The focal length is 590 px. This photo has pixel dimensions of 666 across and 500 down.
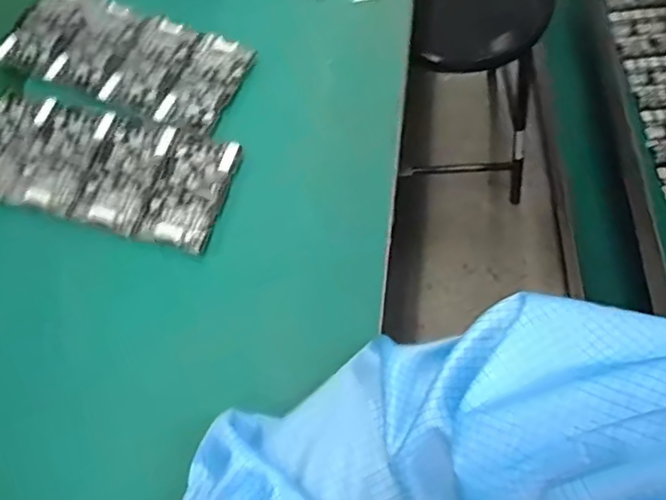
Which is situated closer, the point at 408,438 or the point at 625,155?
the point at 408,438

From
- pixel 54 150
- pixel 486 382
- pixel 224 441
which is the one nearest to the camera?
pixel 486 382

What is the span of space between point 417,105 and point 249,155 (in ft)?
2.788

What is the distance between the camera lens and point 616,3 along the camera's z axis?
950mm

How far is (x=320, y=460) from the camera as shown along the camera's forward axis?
0.346 metres

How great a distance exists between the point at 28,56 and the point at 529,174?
101.0 cm

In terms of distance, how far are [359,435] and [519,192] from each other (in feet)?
3.343

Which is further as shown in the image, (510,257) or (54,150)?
(510,257)

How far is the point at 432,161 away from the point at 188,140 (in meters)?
0.914

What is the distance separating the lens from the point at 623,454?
0.713 feet

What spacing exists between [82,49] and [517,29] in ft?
2.285

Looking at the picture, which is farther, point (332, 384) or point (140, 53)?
point (140, 53)

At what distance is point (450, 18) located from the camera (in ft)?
3.124

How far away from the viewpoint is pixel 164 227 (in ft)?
1.484

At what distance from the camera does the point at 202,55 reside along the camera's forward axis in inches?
20.44

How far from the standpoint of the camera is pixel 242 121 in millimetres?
524

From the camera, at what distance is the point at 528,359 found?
0.310 m

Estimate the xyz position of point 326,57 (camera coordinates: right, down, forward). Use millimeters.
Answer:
(-8, -180, 539)

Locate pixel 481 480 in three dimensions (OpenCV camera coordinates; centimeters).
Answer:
(7.0, 10.9, 28.8)

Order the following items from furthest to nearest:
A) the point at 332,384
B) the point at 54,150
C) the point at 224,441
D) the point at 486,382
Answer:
the point at 54,150 → the point at 332,384 → the point at 224,441 → the point at 486,382

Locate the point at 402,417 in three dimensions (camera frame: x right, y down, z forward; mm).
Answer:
(39, 96, 346)

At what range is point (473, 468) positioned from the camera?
29.2cm

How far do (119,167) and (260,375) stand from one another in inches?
8.47
